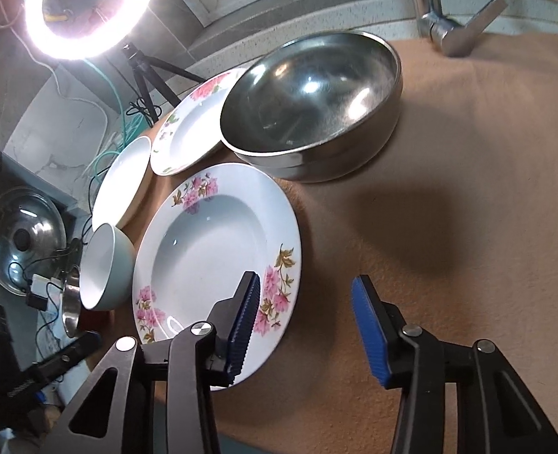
Operator: Tell me if the cloth-covered bench seen at (x=491, y=183) is beyond 7 cm from the camera. Reply YES or NO.
Robot: YES
Operator: Work out which of pixel (x=365, y=146) and pixel (x=182, y=304) is closer to the camera.
Robot: Pixel (x=365, y=146)
Operator: Let me know whether pixel (x=160, y=11) is farther from the camera than 20 cm. Reply YES or NO.
Robot: YES
Operator: Tell me whether pixel (x=346, y=390) is closer to the camera than pixel (x=174, y=216). Reply YES or NO.
Robot: YES
Operator: Taking depth into account, what's the distance between pixel (x=160, y=11) and pixel (x=346, y=390)? Report lengths in cm.
Robot: 65.1 cm
Operator: How far does the camera sit from pixel (x=454, y=161)? Report lengths in cm.
Robot: 16.1 cm
Operator: How much is the distance from the cloth-covered bench seen at (x=491, y=183) to pixel (x=488, y=141)? Report lengths in cm.
Robot: 4.0 cm
